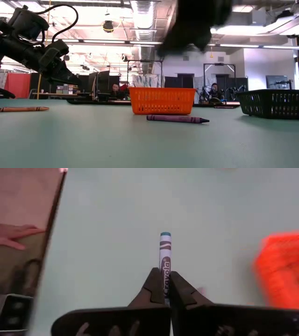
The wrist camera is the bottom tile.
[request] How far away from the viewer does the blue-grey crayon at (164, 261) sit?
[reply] 97 mm
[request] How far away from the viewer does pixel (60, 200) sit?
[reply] 302 mm
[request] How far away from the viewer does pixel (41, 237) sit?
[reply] 268 mm
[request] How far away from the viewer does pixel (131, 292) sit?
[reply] 216 mm
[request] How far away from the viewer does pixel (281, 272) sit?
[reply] 168 mm
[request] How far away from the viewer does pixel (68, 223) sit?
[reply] 275 mm
